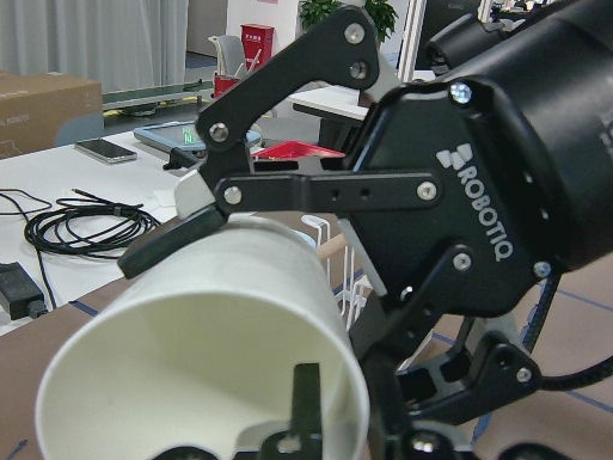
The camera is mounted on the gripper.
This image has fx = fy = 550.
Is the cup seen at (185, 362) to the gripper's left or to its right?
left
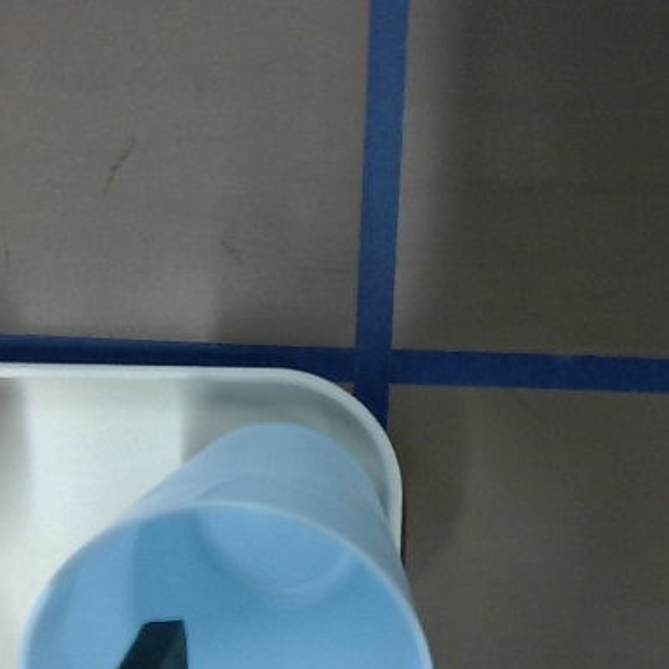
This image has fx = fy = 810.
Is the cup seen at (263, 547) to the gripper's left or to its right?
left
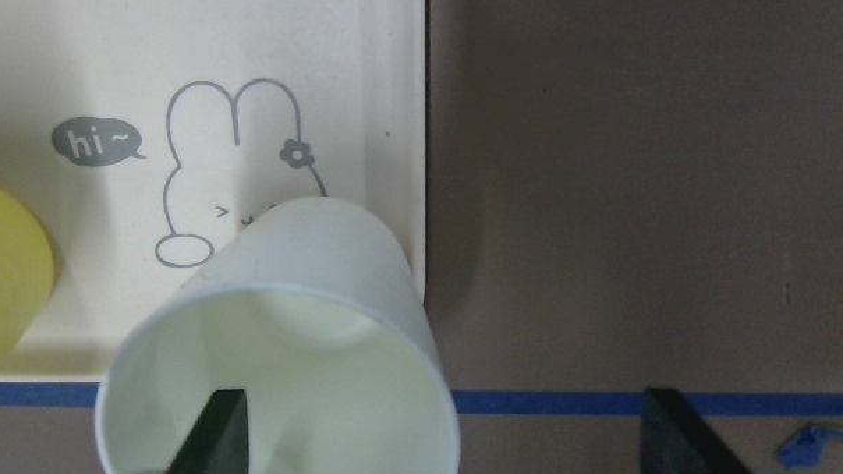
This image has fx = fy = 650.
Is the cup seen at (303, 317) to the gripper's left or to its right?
left
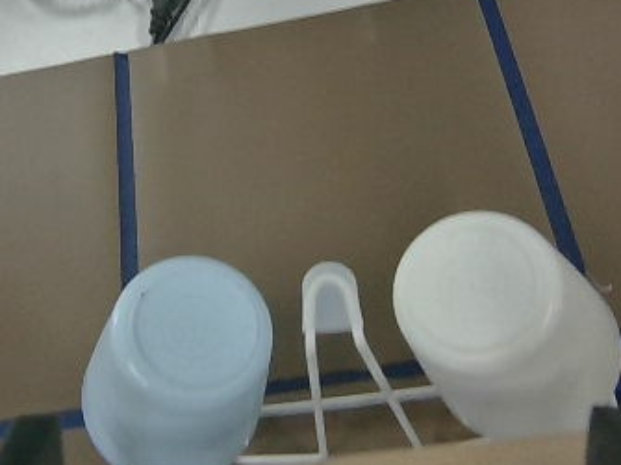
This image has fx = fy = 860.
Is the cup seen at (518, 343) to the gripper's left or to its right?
right
